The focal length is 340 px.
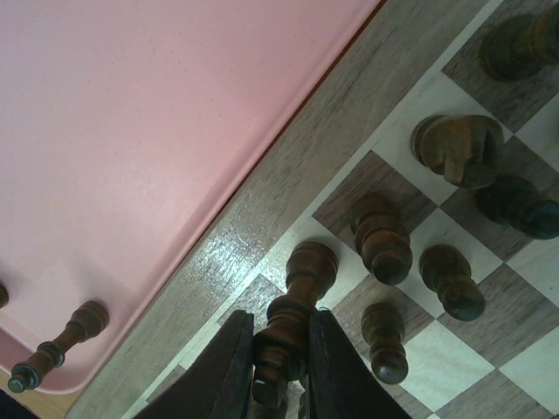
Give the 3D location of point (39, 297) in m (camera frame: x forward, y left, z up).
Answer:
(0.183, 0.130, -0.048)

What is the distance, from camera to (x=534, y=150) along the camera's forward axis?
10.4 cm

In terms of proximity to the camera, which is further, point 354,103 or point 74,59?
point 74,59

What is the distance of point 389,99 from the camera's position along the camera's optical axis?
0.107 m

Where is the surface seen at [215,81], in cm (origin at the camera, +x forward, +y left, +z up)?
(13.6, 2.6, 5.1)

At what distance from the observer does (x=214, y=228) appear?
13.0 centimetres

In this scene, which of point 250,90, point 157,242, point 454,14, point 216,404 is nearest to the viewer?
point 216,404

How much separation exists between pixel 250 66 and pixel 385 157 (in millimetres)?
63

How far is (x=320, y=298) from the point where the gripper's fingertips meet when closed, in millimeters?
17

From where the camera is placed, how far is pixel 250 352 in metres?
0.071

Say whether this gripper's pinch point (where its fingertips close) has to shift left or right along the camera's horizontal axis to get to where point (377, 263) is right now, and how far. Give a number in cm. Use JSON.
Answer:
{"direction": "right", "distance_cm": 2.2}

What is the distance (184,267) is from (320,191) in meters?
0.063

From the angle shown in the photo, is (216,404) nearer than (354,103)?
Yes

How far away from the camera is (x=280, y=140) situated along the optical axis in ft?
0.385

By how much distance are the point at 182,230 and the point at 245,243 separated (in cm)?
4.1

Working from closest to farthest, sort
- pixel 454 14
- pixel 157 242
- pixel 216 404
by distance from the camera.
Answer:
pixel 216 404
pixel 454 14
pixel 157 242

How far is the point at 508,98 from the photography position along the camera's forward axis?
101mm

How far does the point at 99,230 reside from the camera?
0.165 meters

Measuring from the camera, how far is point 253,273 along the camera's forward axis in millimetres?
133

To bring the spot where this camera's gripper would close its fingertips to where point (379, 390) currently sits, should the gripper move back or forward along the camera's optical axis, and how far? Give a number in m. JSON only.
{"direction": "back", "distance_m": 0.040}

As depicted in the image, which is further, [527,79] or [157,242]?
[157,242]

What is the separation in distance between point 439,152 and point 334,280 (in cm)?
5.5

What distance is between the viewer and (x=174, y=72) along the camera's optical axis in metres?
0.138

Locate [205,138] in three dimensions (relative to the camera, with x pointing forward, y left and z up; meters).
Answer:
(0.143, 0.031, 0.029)

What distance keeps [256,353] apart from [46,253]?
0.492ft

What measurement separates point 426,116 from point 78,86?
14.1 cm

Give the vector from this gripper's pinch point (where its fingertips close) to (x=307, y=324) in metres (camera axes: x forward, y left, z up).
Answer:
(-0.009, -0.006, 0.005)
